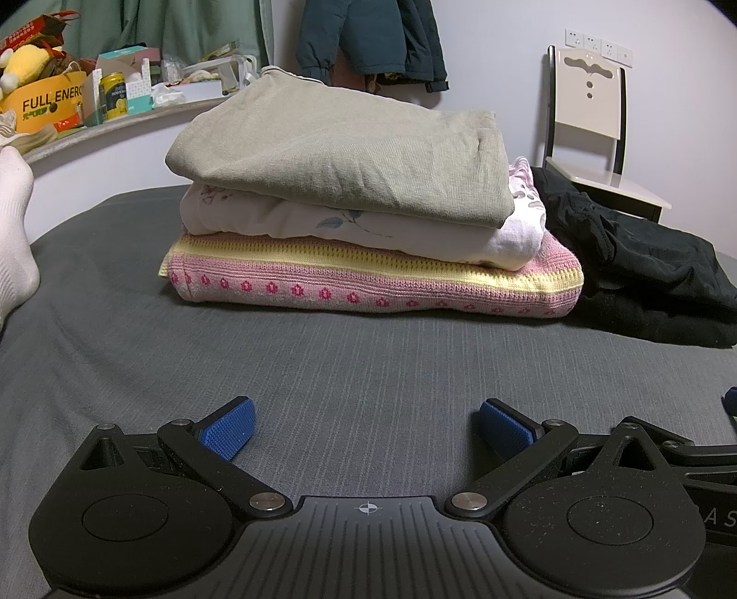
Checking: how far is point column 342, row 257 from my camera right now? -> 188mm
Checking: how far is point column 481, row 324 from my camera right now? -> 192mm
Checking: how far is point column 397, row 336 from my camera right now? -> 187mm
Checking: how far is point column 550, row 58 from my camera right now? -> 936mm
